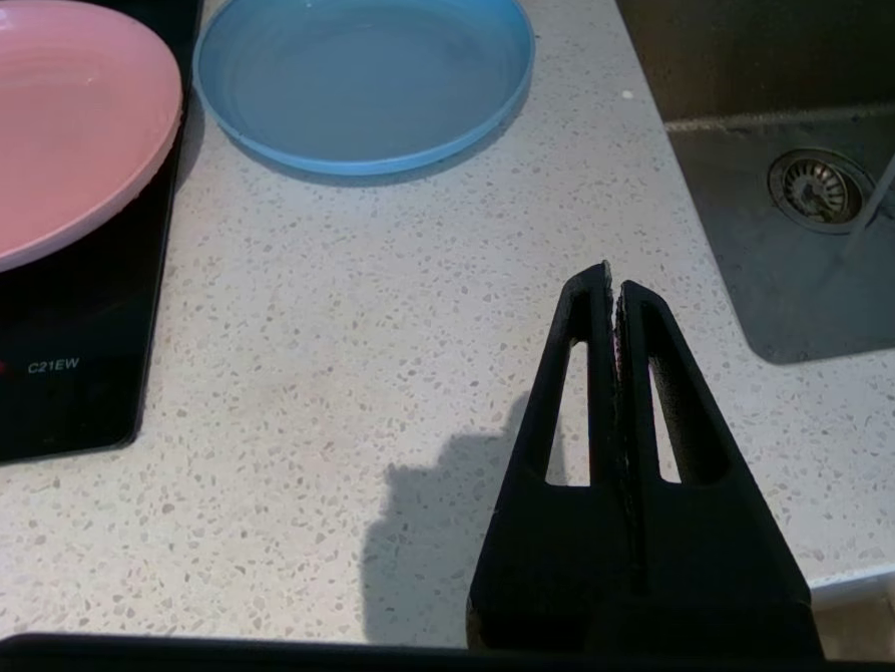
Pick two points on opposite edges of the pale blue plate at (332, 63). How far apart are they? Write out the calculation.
Physical span ~ 18.9 cm
Edge pixels: (193, 63), (531, 63)
Span in the image = 531 - 193 = 338 px
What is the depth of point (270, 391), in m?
0.287
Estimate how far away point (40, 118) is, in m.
0.348
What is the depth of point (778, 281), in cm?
61.5
